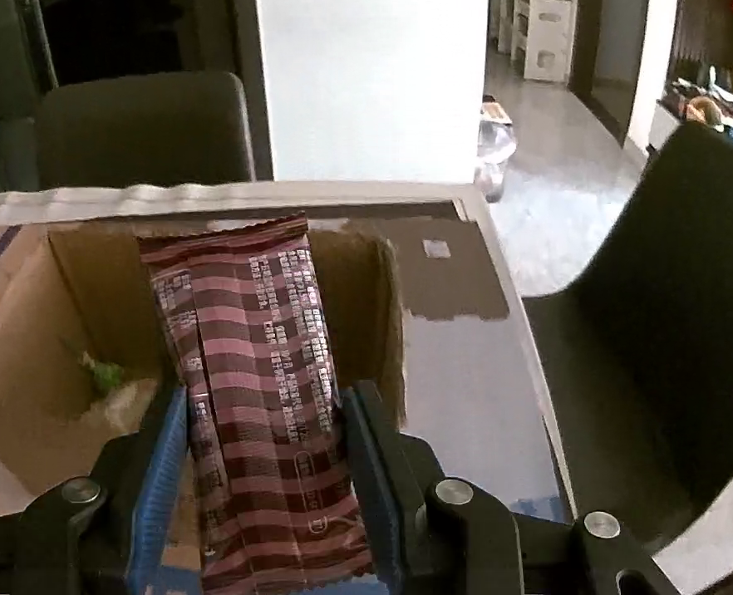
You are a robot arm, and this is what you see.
i need the depth for point 69,328
Use mm. Digits only.
330

When you look at this picture and think about how far things are from the camera, which would you say is nearer, point 465,513 or point 287,90?
point 465,513

distance from camera to point 464,96 in mm? Digits only.
1319

Which is nearer to us in this shot, point 39,266 or point 307,567?
point 307,567

How far away from the viewer does point 621,195 sit in mm? Digits only.
2125

